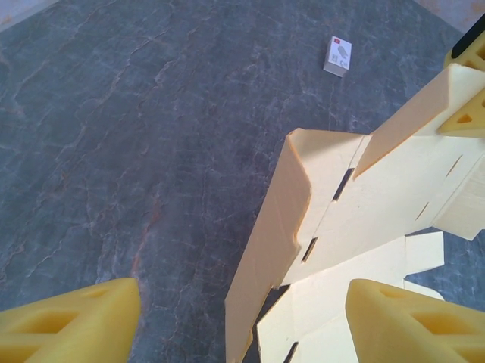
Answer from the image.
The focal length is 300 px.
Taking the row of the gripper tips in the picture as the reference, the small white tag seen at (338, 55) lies above it.
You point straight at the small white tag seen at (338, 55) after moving 12.9 cm to the right and 5.2 cm up.
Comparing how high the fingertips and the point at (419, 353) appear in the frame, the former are higher.
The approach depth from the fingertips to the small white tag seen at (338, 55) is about 37.3 cm.
